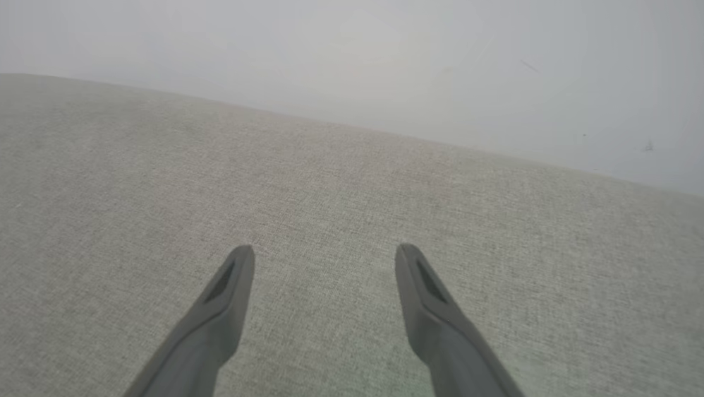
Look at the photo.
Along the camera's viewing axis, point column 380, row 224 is 202 millimeters out.
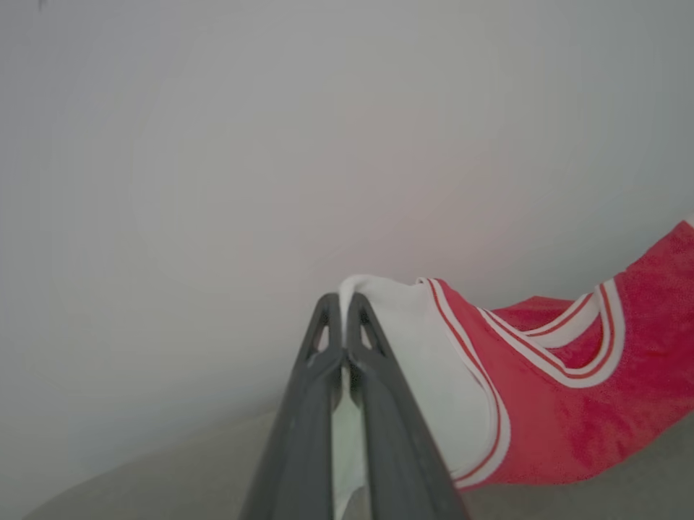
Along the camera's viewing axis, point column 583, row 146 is 375 millimeters out.
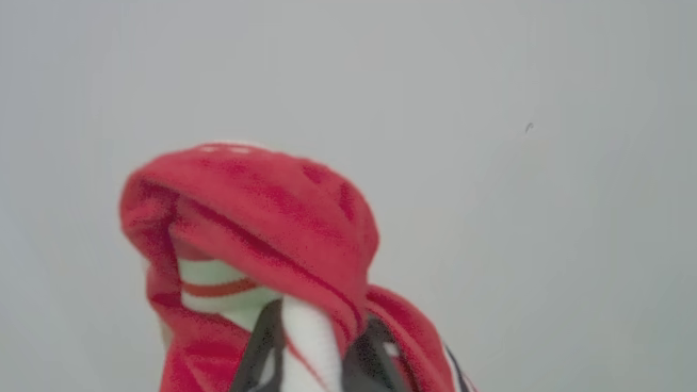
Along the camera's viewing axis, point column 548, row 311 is 498 millimeters out.
